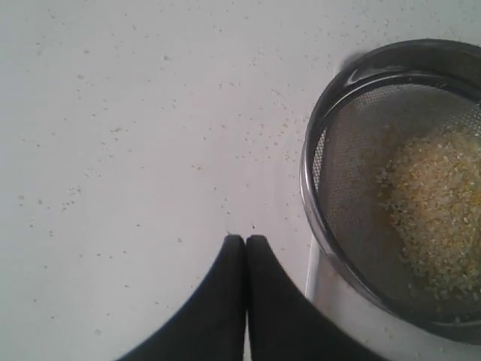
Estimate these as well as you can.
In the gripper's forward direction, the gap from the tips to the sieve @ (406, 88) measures 22.0 cm.
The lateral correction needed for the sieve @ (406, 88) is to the right.
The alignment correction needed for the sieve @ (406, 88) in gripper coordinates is 14.1 cm right and 2.0 cm up.
